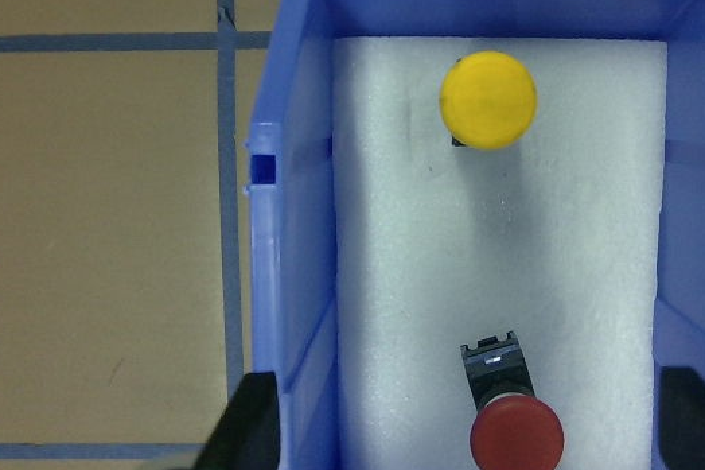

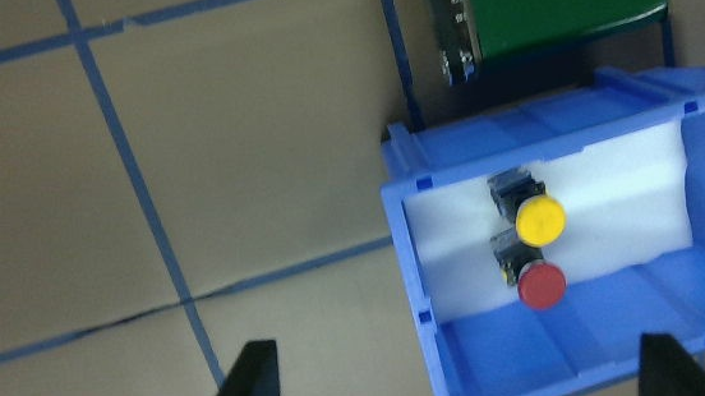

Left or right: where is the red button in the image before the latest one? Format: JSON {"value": "right"}
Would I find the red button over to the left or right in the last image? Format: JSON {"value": "right"}
